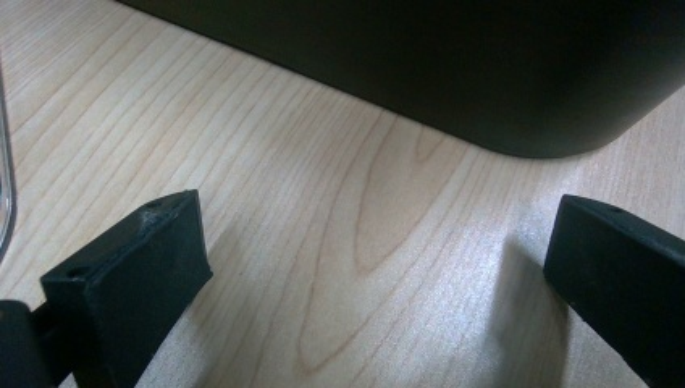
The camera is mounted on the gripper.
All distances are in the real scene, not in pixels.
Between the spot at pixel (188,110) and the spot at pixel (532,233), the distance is one hundred fourteen millimetres.
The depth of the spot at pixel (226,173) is one hundred seven millimetres.
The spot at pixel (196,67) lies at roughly one hundred twenty-five millimetres from the camera.
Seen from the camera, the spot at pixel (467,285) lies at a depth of ninety-three millimetres.
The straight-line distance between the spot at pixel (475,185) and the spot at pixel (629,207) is forty-five millimetres.
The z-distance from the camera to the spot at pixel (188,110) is one hundred seventeen millimetres.
